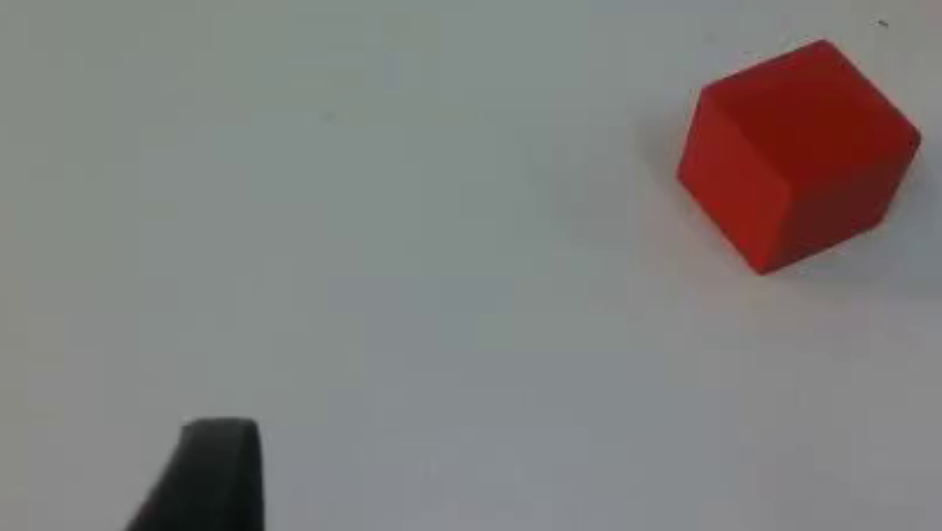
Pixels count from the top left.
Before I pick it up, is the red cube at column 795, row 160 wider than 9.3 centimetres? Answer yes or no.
No
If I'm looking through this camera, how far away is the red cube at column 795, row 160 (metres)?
About 0.442 metres
